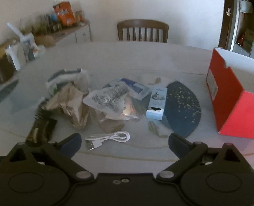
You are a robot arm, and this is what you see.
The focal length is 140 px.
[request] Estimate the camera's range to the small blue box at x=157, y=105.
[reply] Depth: 26.1 cm.
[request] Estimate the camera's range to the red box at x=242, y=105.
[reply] Depth: 17.5 cm.
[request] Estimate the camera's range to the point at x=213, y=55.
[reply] Depth: 31.0 cm.
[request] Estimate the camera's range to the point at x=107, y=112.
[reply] Depth: 22.6 cm.
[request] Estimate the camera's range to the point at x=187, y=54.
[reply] Depth: 53.3 cm.
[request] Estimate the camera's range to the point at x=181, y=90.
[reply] Depth: 34.6 cm.
